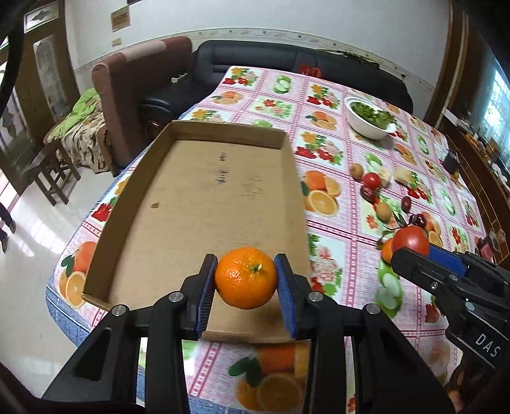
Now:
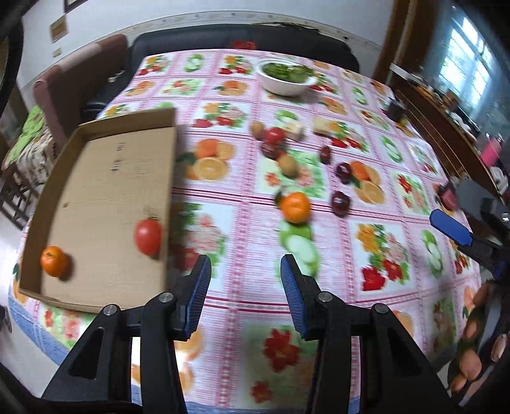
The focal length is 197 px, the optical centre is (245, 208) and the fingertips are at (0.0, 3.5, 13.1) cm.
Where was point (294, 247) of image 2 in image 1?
[387, 284]
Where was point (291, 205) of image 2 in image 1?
[390, 249]
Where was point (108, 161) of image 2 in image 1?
[208, 169]
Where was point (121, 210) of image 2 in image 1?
[234, 227]
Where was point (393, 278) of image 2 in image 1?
[443, 314]
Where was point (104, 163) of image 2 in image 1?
[202, 170]
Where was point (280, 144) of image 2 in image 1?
[376, 190]
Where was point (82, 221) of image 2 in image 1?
[179, 229]
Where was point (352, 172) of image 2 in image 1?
[425, 223]
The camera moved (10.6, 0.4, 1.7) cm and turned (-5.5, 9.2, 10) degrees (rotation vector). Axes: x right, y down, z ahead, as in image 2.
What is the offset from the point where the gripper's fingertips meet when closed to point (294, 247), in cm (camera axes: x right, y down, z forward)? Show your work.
Match in image 1: (387, 284)
Lens distortion: too large to triangulate
Depth ≈ 20.2 cm
Right of the camera ≈ 5.2 cm
Down from the camera ≈ 4.1 cm
Offset = (right, down, depth) - fingertips = (5.2, 4.1, 20.2) - (0.0, 3.5, 13.1) = (5.2, 0.6, 7.1) cm
Between the fingers? no
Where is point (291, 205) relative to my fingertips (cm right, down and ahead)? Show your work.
Match in image 1: (390, 249)
Lens distortion: too large to triangulate
Depth ≈ 20.0 cm
Right of the camera = (x - centre x) * depth / focal length = (291 - 245) * 20.0 / 197 = 4.7 cm
Down from the camera = (y - centre y) * depth / focal length = (205 - 208) * 20.0 / 197 = -0.3 cm
Offset = (right, down, depth) - fingertips = (4.7, -0.3, 20.0) - (0.0, 3.5, 13.1) = (4.7, -3.8, 6.9) cm
Between the fingers? no
